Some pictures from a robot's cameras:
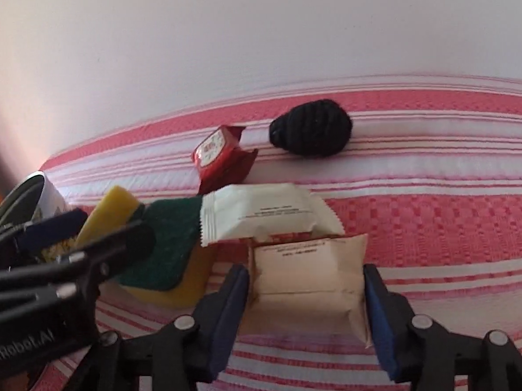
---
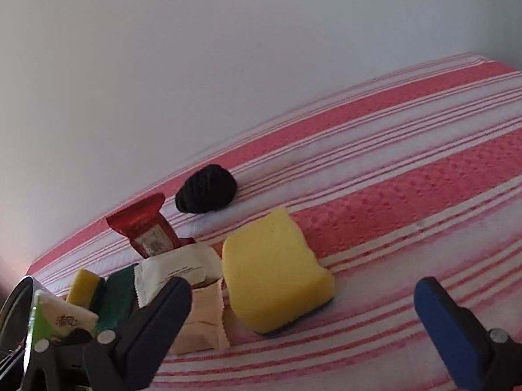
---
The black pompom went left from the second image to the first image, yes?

No

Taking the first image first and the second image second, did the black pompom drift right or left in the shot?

Left

